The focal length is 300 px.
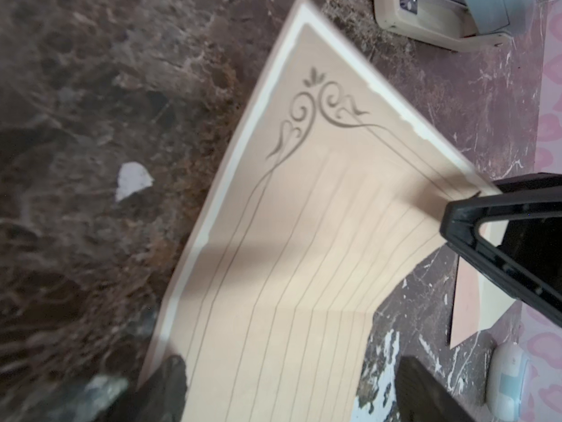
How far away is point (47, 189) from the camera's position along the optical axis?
0.07 metres

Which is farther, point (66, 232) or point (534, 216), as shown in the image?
point (534, 216)

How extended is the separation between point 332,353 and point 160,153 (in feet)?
0.41

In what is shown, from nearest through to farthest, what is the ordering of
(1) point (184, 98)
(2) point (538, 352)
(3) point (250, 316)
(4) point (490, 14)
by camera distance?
(1) point (184, 98), (3) point (250, 316), (4) point (490, 14), (2) point (538, 352)

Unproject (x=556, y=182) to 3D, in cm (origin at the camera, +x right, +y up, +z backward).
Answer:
(13.8, 1.3, -14.8)

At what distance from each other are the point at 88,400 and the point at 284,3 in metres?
0.14

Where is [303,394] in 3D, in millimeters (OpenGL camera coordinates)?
(11, -80, -145)

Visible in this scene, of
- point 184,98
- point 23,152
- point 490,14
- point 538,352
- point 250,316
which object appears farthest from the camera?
point 538,352

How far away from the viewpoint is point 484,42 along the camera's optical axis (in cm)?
21.8

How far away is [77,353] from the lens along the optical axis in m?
0.08

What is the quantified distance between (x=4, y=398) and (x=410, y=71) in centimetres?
22.4

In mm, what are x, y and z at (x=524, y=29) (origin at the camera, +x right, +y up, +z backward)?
(172, 120, -205)

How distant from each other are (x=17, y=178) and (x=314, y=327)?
12.1cm

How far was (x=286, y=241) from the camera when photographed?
0.407ft

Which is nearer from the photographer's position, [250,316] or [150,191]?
[150,191]

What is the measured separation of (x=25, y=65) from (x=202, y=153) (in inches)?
1.81

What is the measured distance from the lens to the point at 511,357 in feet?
1.40

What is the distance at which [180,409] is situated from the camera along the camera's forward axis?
0.09m

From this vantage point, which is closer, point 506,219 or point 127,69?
point 127,69

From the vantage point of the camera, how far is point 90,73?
0.249 ft

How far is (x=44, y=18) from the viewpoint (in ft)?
0.23

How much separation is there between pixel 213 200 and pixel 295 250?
42 millimetres

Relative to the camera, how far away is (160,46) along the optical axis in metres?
0.09
